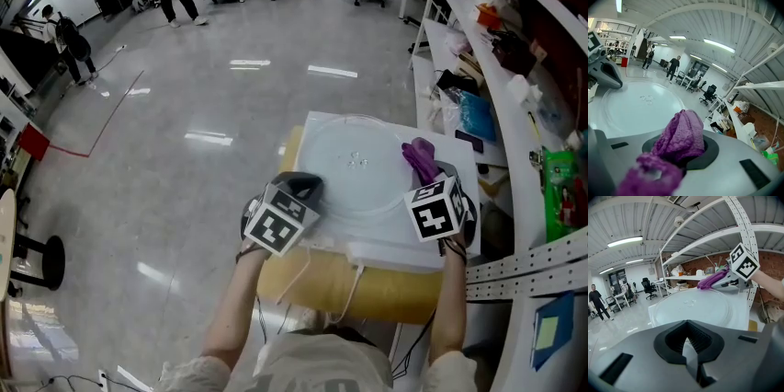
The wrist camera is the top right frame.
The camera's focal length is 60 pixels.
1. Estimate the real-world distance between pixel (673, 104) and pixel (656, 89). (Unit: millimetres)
98mm
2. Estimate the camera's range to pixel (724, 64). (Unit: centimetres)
337.6cm
